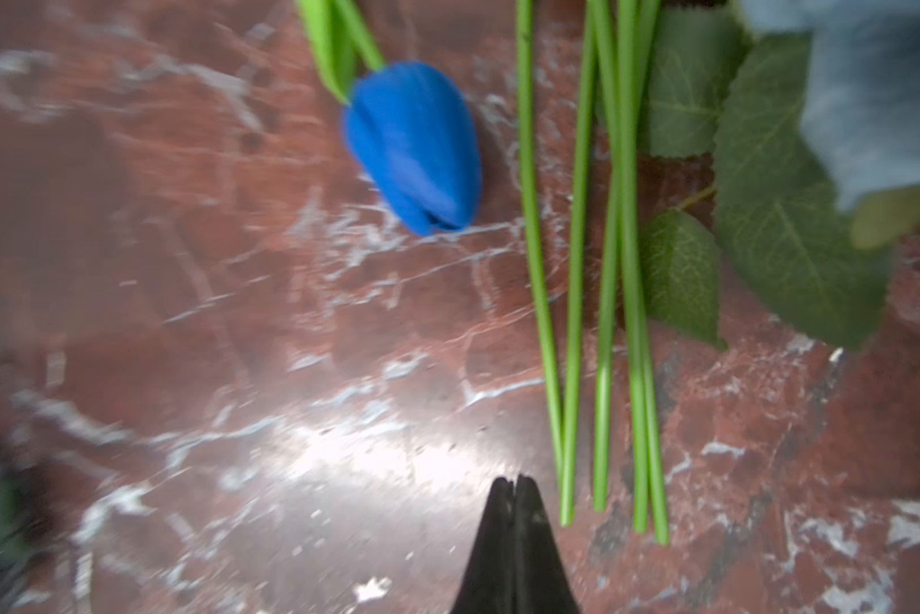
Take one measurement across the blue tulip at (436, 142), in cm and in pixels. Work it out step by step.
True size: about 3.2 cm
Edge pixels: (367, 172), (474, 126)
Size in the image = sqrt((474 - 367)^2 + (172 - 126)^2) = 116 px
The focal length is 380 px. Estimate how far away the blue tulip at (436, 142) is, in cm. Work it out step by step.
Depth = focal length * true size / size in the image = 380 * 3.2 / 116 = 10.5 cm
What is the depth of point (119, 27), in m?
0.130
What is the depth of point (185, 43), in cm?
13.0
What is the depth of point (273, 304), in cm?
14.2
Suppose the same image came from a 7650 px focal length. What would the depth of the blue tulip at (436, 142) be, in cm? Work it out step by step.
Depth = focal length * true size / size in the image = 7650 * 3.2 / 116 = 211.0 cm
